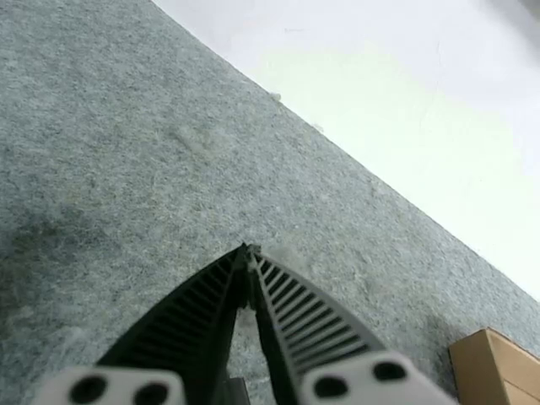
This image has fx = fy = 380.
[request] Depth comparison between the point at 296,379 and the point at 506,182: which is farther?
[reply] The point at 506,182 is the more distant one.
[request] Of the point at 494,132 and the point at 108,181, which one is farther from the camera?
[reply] Looks like the point at 494,132.
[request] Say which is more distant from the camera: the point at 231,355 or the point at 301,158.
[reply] I think the point at 301,158.
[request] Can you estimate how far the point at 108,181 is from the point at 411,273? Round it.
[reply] About 29 centimeters.
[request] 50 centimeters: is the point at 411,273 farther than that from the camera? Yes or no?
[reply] no
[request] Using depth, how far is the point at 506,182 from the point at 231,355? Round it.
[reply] ~38 centimeters
